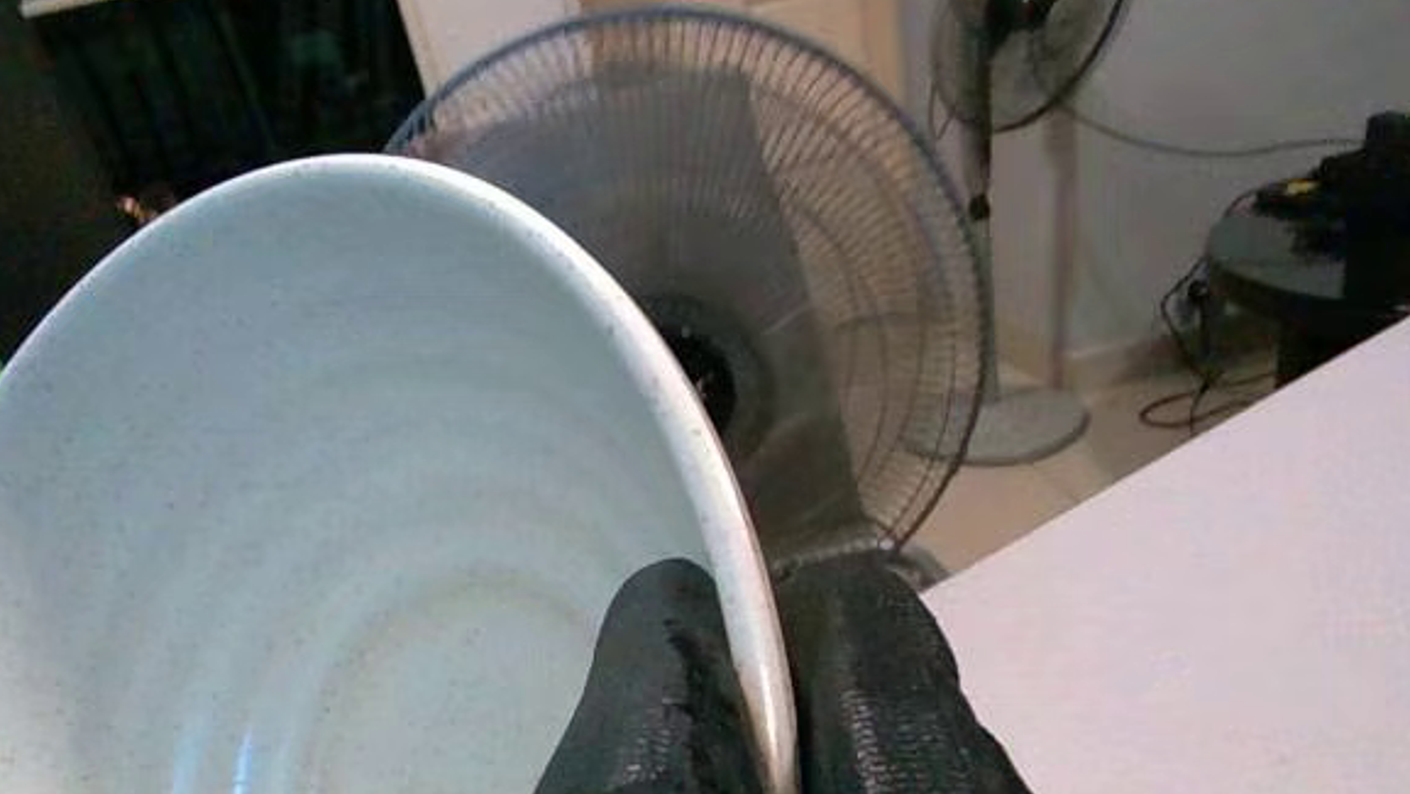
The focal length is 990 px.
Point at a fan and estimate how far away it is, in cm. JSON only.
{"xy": [744, 182], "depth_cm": 59.0}
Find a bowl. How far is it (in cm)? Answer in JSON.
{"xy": [272, 548], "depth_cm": 15.5}
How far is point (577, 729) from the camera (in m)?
0.069
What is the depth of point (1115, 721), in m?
0.286
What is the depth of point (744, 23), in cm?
58.0
